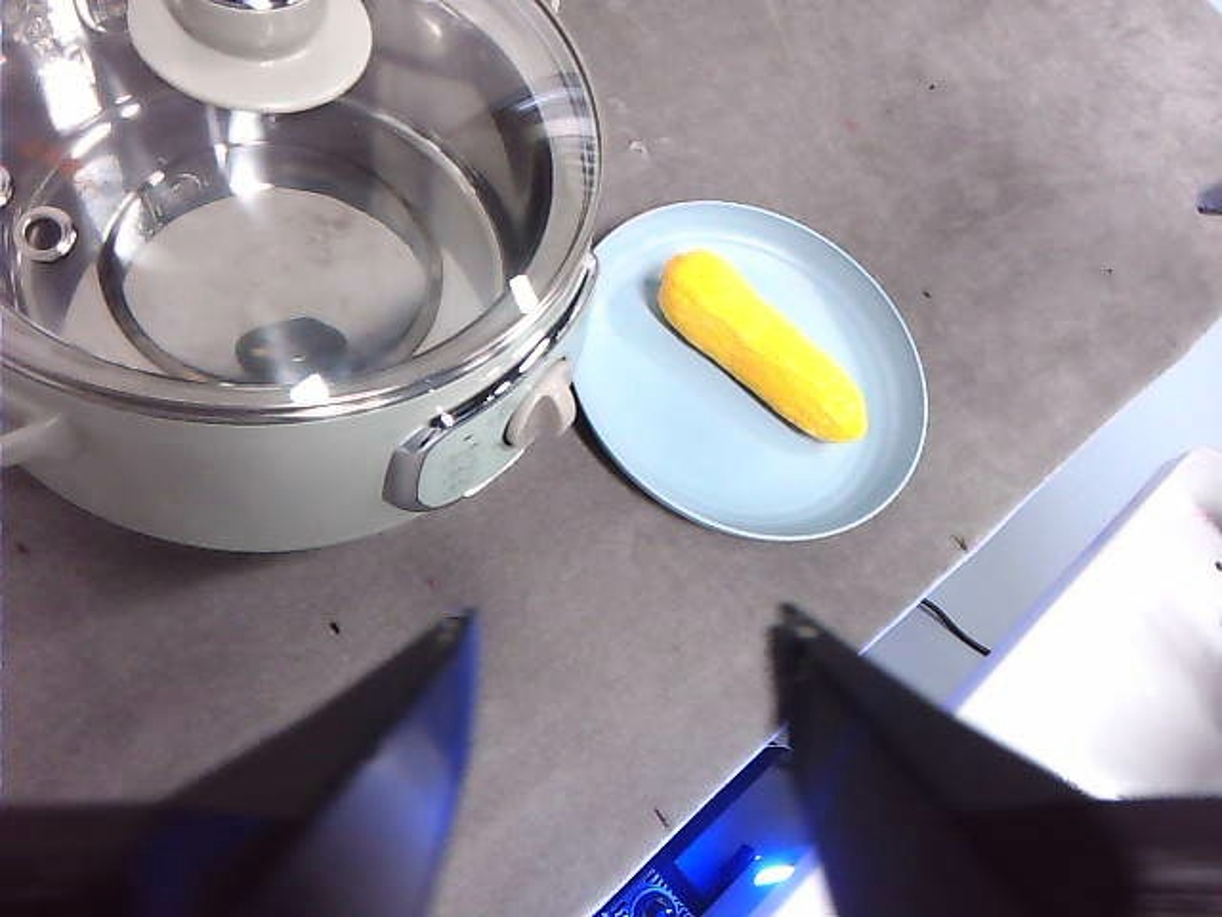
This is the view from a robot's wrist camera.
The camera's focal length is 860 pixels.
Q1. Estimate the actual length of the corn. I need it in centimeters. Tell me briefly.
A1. Estimated 13.3 cm.

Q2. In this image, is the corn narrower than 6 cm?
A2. Yep

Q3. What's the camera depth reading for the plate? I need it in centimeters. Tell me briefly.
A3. It's 44.0 cm away.

